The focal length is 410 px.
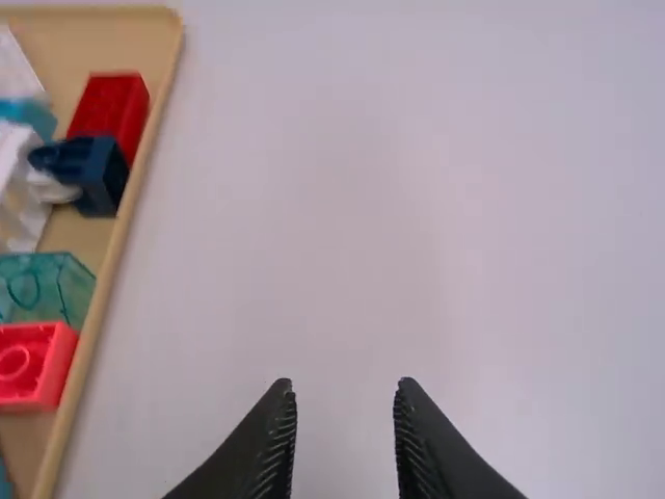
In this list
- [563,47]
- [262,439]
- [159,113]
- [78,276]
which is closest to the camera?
[262,439]

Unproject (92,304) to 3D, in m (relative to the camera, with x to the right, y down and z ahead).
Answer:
(-0.114, 0.023, 0.185)

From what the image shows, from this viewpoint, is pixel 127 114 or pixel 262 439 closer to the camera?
pixel 262 439

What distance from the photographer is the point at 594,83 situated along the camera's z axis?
29.6 centimetres

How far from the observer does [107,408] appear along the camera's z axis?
0.173 metres

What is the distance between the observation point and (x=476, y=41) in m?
0.325

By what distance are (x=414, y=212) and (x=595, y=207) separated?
4.20 inches

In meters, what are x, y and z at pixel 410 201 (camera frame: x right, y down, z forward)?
(0.040, -0.030, 0.235)

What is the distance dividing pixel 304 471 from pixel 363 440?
2.6 cm

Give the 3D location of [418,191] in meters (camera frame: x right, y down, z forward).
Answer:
(0.045, -0.036, 0.239)

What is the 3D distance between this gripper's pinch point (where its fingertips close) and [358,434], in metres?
0.085

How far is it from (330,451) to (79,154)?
0.188m

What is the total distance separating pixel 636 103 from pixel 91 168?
350 millimetres

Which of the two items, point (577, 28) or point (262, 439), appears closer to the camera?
point (262, 439)

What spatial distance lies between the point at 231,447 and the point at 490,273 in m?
0.177

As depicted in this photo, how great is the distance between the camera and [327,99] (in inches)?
11.17

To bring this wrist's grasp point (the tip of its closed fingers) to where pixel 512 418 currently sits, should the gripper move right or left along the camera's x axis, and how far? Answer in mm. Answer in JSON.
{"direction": "right", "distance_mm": 73}

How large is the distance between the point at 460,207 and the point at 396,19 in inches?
8.03

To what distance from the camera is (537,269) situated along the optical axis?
21.2 cm

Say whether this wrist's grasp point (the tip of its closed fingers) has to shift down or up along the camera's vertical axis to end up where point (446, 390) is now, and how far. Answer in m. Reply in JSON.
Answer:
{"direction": "down", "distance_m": 0.026}

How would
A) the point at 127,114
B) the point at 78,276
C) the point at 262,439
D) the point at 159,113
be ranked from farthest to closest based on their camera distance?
the point at 159,113, the point at 127,114, the point at 78,276, the point at 262,439

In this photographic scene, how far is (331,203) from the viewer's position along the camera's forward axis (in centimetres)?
23.4

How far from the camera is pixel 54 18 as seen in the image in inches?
13.00

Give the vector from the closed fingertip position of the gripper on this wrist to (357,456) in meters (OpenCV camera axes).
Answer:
(0.006, 0.048, 0.070)

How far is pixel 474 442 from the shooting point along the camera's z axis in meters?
0.168

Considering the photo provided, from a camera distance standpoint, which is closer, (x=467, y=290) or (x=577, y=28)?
(x=467, y=290)

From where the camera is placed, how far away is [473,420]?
172 millimetres
